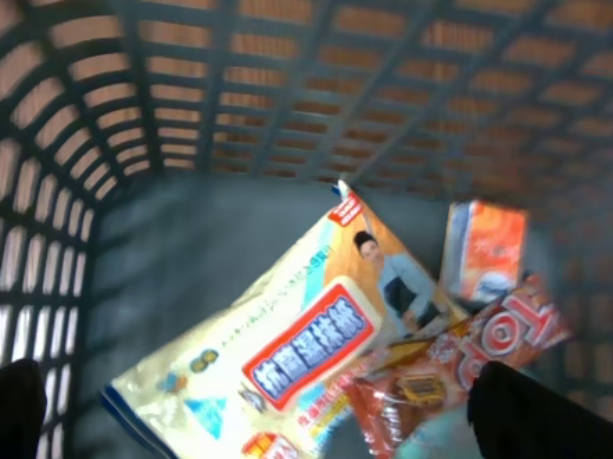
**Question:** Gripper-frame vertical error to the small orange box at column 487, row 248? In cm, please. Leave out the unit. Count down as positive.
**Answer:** 9.0

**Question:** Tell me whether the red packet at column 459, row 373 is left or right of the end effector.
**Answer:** right

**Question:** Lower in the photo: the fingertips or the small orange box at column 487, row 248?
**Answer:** the fingertips

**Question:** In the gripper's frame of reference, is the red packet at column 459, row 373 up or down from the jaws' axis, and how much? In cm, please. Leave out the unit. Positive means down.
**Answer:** 15.3

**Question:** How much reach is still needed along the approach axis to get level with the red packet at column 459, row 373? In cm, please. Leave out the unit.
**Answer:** 16.1

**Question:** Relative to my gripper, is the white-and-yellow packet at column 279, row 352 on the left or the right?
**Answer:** right

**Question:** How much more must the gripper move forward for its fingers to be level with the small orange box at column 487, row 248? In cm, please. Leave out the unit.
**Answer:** 22.4

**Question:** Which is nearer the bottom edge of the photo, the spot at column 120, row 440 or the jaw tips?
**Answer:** the spot at column 120, row 440

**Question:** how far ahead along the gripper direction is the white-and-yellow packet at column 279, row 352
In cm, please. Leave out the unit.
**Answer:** 14.7

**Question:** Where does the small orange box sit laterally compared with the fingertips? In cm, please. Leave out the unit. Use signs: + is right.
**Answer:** 17.5

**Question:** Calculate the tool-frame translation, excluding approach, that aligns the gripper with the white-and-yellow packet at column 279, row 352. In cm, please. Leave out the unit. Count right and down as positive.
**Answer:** 1.6, 12.2

